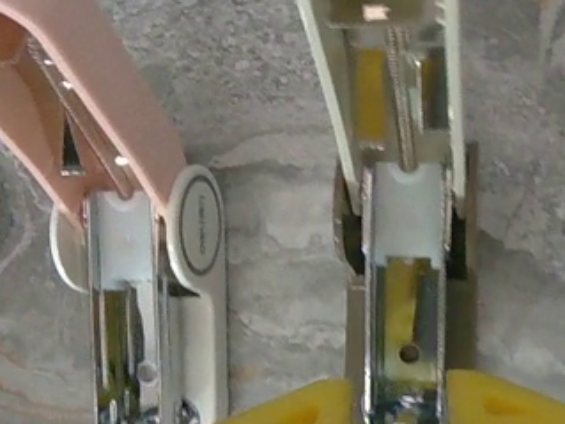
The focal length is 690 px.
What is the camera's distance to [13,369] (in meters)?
0.179

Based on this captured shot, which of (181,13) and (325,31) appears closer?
(325,31)

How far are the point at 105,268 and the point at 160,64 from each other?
5.0cm

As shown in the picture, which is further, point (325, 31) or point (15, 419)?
point (15, 419)

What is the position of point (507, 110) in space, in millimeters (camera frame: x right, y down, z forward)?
(49, -22, 145)

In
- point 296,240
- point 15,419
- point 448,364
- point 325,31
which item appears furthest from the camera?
point 15,419

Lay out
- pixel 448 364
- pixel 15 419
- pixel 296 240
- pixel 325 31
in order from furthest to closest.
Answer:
pixel 15 419 > pixel 296 240 > pixel 448 364 > pixel 325 31

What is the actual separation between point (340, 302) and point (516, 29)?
0.072 m

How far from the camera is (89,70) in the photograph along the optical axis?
113mm

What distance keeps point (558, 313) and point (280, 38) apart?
87 millimetres

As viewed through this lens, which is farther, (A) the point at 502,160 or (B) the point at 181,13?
(B) the point at 181,13

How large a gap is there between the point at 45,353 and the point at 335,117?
0.330 feet

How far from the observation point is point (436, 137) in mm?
118

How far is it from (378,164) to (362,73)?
2.2 cm

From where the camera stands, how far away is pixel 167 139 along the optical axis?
5.45 inches

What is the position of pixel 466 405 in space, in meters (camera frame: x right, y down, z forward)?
(0.022, 0.023, 0.080)

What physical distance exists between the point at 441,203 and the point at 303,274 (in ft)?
0.141

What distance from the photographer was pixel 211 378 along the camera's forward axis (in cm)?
15.7

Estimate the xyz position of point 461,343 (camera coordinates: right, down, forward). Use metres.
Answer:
(0.035, 0.026, 0.136)

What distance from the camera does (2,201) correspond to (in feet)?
0.590

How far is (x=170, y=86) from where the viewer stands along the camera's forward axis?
0.167 m

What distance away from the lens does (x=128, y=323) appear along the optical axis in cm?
15.2

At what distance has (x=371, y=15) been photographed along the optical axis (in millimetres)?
91
